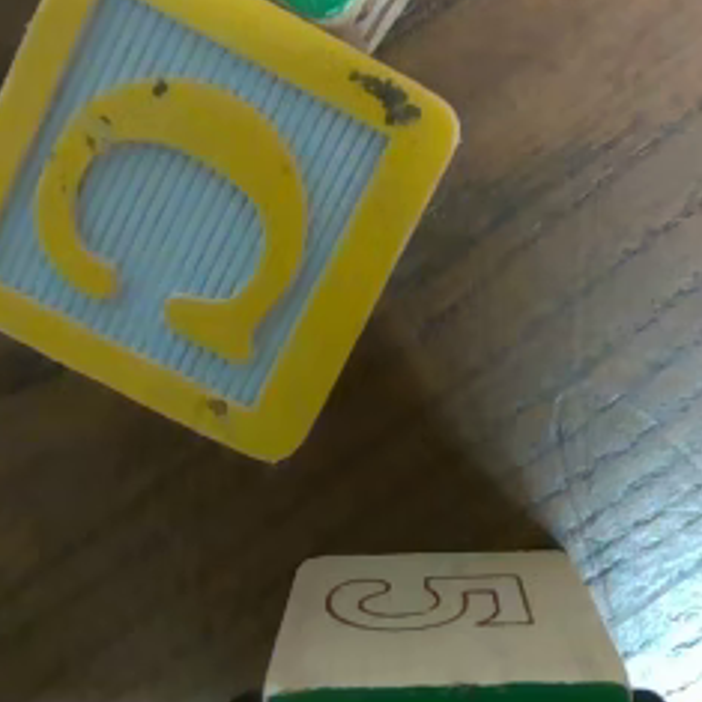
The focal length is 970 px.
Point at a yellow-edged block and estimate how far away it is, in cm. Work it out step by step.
Position in the image: (192, 183)
Endpoints: (0, 95), (381, 289)
Apparent span = sqrt((381 - 0)^2 + (289 - 95)^2) = 428 px
Physical span: about 2.9 cm
Distance from the camera = focal length * physical span / apparent span = 970 * 2.9 / 428 = 6.6 cm
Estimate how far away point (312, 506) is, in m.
0.10
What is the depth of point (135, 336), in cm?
6.9
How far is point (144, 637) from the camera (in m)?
0.11
